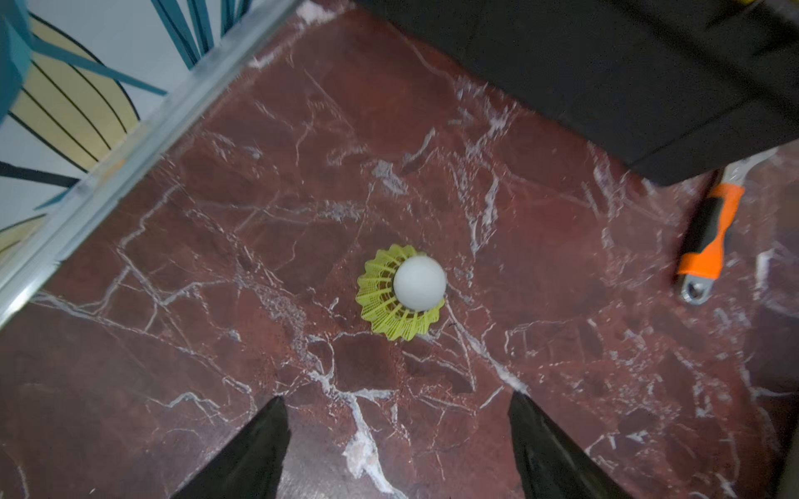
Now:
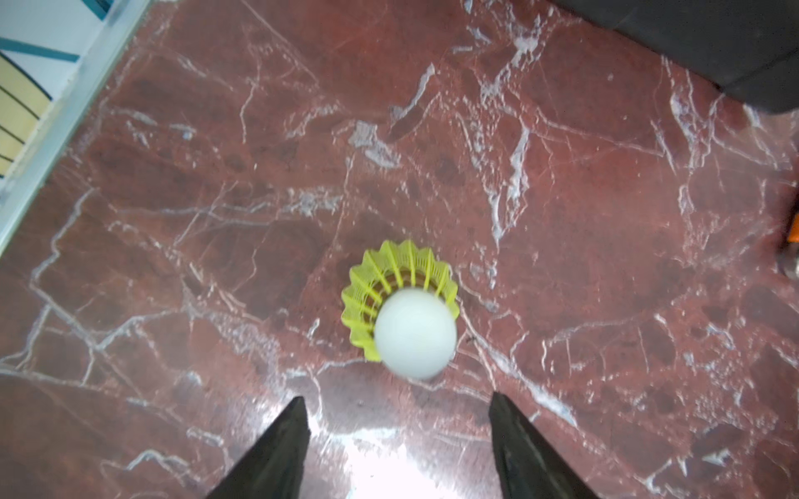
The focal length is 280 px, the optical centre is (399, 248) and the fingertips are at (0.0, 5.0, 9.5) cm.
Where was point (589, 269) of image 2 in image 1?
[540, 280]
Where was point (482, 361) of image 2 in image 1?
[460, 342]
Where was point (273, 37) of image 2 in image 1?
[325, 98]
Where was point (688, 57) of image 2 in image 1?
[603, 143]
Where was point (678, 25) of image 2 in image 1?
[594, 123]
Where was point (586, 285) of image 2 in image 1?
[537, 291]
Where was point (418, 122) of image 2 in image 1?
[421, 165]
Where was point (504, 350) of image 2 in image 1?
[477, 335]
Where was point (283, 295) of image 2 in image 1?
[313, 277]
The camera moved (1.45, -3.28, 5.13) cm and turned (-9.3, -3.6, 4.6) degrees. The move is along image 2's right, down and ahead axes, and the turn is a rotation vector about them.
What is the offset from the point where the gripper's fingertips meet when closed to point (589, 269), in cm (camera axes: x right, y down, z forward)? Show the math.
Same point in image 1: (540, 280)
Lens distortion: small
Corrected for the turn = (540, 280) rotated by (9.3, 3.6, -4.6) degrees = (563, 222)
Parallax in y = 222 - 269 = -47 px
Pixels from centre = 222 - 248 = -26 px
Depth = (focal length * move down - pixels from centre * move ahead) / parallax = (280 * (-3.28) - (-26) * 5.13) / (-47) = (-918.4 - (-133.38)) / (-47) = -785.02 / (-47) = 16.7 cm
Right of the camera = (x - centre x) * depth / focal length = (589 - 399) * 16.7 / 280 = 11.3 cm
Down from the camera = (y - centre y) * depth / focal length = (269 - 248) * 16.7 / 280 = 1.3 cm
From the fingertips = (right, down, depth) - fingertips = (11.3, 1.3, 16.7) - (0.0, 5.0, 9.5) = (11.3, -3.7, 7.2) cm
Is that point where the fingertips would close? no
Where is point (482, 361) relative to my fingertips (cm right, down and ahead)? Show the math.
Same point in image 1: (460, 342)
Lens distortion: small
Corrected for the turn = (460, 342) rotated by (9.3, 3.6, -4.6) degrees = (481, 289)
Parallax in y = 289 - 361 = -72 px
Pixels from centre = 289 - 248 = 41 px
Depth = (focal length * move down - pixels from centre * move ahead) / parallax = (280 * (-3.28) - 41 * 5.13) / (-72) = (-918.4 - 210.33) / (-72) = -1128.73 / (-72) = 15.7 cm
Right of the camera ~ 4.7 cm
Down from the camera ~ 6.0 cm
From the fingertips = (right, down, depth) - fingertips = (4.7, 6.0, 15.7) - (0.0, 5.0, 9.5) = (4.7, 1.0, 6.2) cm
Is that point where the fingertips would close? no
